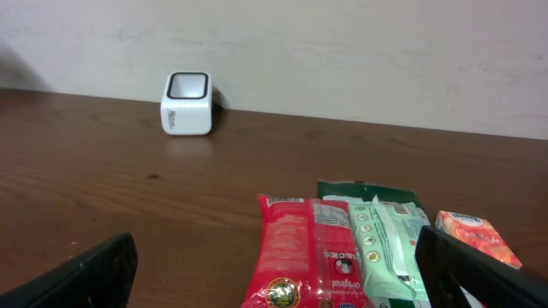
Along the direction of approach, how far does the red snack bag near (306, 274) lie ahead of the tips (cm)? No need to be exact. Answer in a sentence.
Measured along the approach axis, the fingertips are short of the red snack bag near (306, 274) by 10 cm.
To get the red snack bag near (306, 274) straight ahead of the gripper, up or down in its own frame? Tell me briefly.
Move the gripper down.
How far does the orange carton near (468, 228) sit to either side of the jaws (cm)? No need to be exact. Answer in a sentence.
To line the gripper up with the orange carton near (468, 228), it needs to move 21 cm to the right.
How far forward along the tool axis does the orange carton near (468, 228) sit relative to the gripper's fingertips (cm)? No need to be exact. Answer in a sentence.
The axial distance from the jaws to the orange carton near (468, 228) is 16 cm.
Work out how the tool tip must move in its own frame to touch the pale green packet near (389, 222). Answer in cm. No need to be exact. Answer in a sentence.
Move the gripper 12 cm to the right, 12 cm down and 17 cm forward.
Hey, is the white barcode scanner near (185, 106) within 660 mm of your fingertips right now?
yes
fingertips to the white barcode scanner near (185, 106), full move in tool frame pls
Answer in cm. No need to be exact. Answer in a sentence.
You'd move 15 cm to the left, 5 cm down and 40 cm forward.
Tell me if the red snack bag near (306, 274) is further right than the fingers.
yes
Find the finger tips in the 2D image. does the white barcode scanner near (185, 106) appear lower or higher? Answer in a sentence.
The white barcode scanner near (185, 106) is higher in the 2D image.
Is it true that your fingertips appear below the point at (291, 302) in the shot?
No.
